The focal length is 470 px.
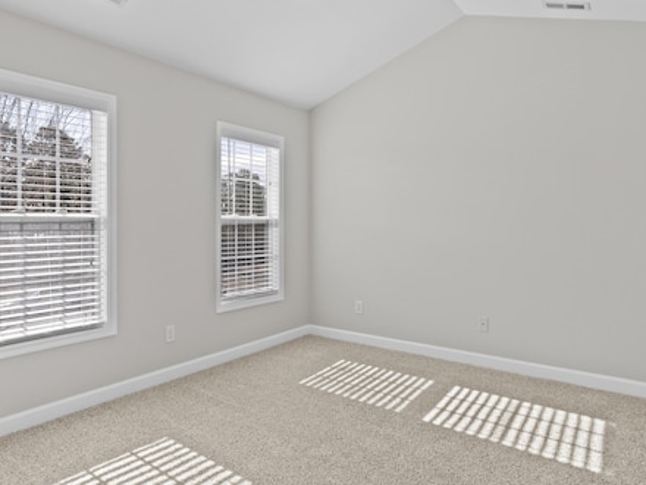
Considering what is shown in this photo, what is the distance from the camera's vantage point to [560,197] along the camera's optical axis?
12.4 ft

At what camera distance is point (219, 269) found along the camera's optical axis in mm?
4066

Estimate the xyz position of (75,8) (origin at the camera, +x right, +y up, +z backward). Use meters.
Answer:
(-1.47, 1.39, -2.69)

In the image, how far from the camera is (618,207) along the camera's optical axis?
3.57 meters

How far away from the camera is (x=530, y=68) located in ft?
12.6

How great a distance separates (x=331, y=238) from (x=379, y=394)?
1917mm

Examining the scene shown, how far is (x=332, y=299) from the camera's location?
5.05 metres

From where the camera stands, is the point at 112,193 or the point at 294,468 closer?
the point at 294,468

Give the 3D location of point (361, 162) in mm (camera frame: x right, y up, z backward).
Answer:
(379, 800, -4740)

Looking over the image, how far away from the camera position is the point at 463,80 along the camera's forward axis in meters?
4.13

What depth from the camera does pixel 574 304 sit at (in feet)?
12.4

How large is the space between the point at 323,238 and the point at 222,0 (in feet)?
8.70

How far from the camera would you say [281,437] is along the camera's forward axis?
2.77m

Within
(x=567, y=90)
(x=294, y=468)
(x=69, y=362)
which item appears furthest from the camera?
(x=567, y=90)

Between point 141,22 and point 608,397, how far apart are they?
13.4 ft

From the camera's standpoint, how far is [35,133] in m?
2.80

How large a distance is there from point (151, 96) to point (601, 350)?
12.6 ft

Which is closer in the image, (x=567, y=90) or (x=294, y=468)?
(x=294, y=468)

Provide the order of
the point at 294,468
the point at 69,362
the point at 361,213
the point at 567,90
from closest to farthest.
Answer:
the point at 294,468, the point at 69,362, the point at 567,90, the point at 361,213

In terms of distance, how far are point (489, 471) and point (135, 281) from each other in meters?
2.52

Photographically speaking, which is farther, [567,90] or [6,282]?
[567,90]

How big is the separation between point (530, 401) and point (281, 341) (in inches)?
91.1

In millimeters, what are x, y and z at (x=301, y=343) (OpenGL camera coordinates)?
(-226, -1017, -4840)
